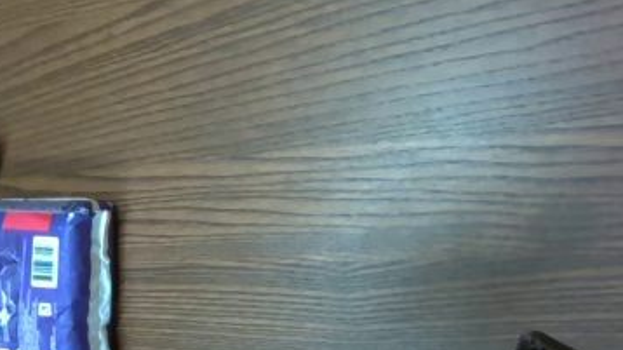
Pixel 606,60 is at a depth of 0.339 m.
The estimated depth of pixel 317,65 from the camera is 0.374 m.
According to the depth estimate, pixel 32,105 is 0.421 m from the camera.
